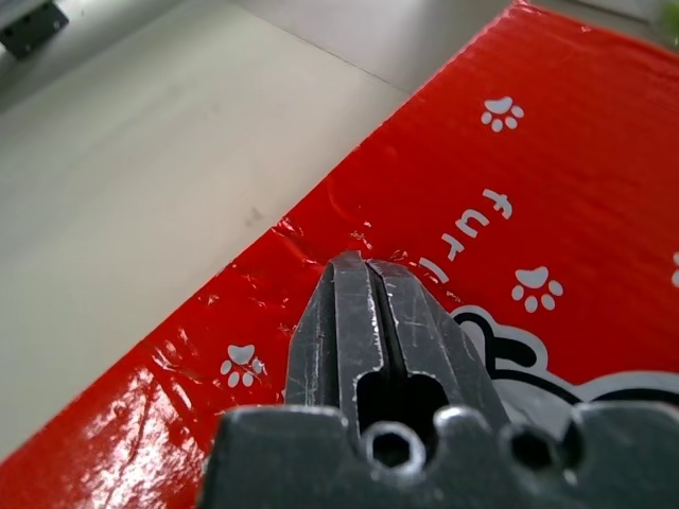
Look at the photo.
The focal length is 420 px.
Question: i need the depth for the spot at (390, 190)
Reply in plain English.
Answer: Its depth is about 12.2 centimeters.

Question: i need the depth for the spot at (490, 328)
Reply in plain English.
Answer: That's 10.5 centimeters.

Question: How far is the spot at (289, 401) from where the picture was taken? Reply in plain English.
Answer: Estimated at 6.2 centimeters.

Question: Between the spot at (162, 383) and the spot at (511, 80), what's closest to the camera? Reply in plain English.
Answer: It's the spot at (162, 383).

Question: I want to know how far the spot at (638, 312) is from the camera. Reply in plain English.
Answer: 9.7 centimeters or so.

